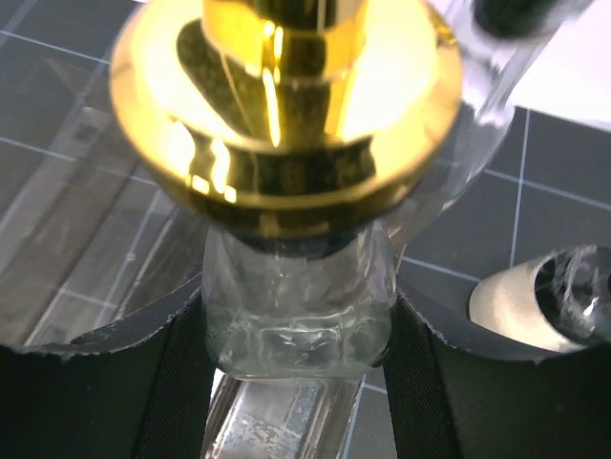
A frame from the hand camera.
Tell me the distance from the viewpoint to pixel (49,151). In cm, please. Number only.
33.1

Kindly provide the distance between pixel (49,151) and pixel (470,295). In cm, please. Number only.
38.9

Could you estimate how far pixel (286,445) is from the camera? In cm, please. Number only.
26.7

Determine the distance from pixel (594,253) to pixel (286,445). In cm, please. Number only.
23.4

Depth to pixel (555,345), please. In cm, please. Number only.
23.2

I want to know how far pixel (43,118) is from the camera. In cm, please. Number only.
34.2

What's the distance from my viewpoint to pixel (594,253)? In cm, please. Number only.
21.0

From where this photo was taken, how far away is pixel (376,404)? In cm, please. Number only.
28.1

